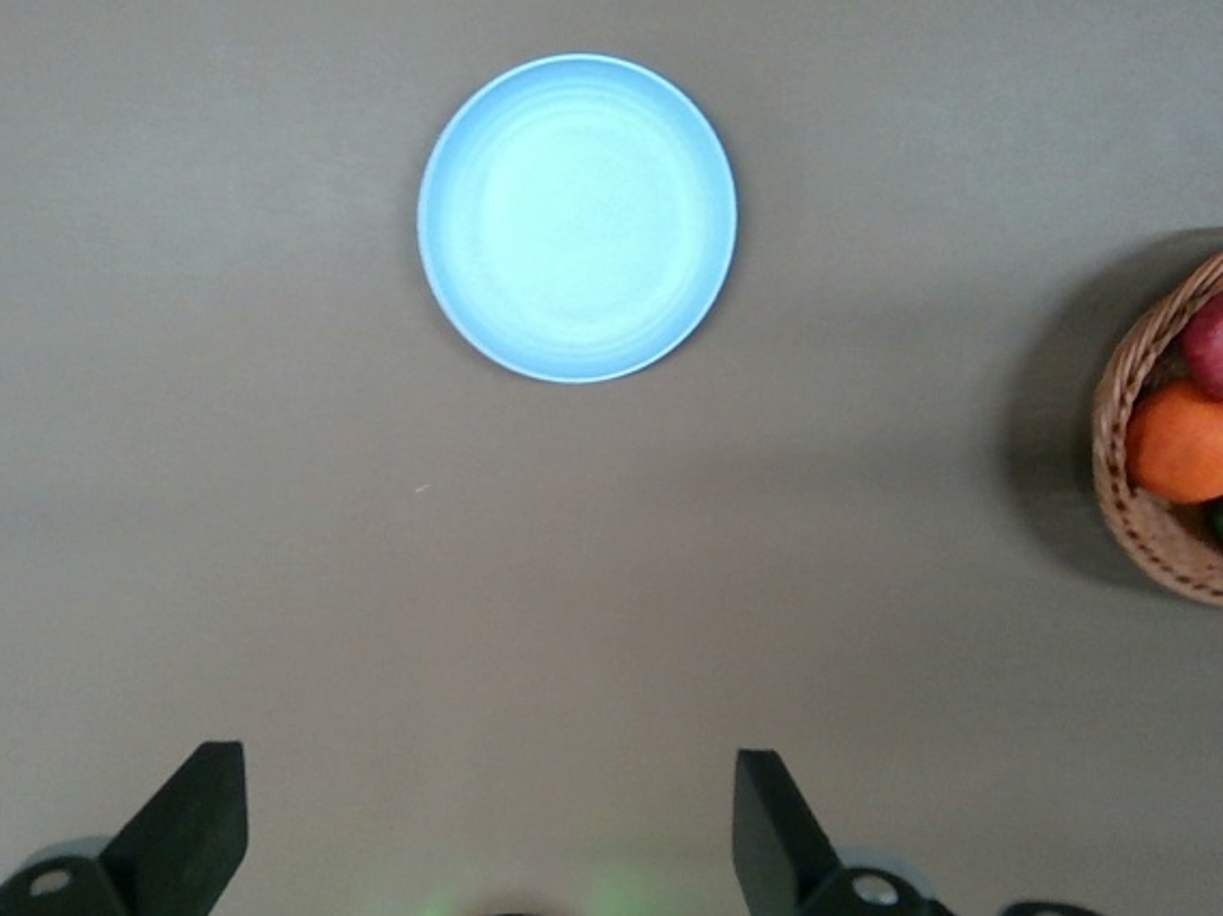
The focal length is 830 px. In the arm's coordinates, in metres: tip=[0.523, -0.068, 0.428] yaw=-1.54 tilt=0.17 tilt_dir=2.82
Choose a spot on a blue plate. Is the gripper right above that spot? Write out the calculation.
Blue plate: at (576, 207)
Where the gripper would land: (564, 418)
Error right in the picture ~ 0.010 m
Error up in the picture ~ 0.141 m
Picture right, in the arm's axes = (cos(yaw), sin(yaw)) = (cos(-1.54), sin(-1.54)) = (0.031, -1.000)
Picture up, in the arm's axes = (-sin(yaw), cos(yaw)) = (1.000, 0.031)
Move = error right * picture right + error up * picture up = 0.010 * (0.031, -1.000) + 0.141 * (1.000, 0.031) = (0.141, -0.006) m
Goal = tip + move = (0.523, -0.068) + (0.141, -0.006) = (0.664, -0.074) m
Length of the move = sqrt(0.141**2 + (-0.006)**2) = 0.141 m
Lined up (within 0.02 m)? 0.141 >= 0.02, so no
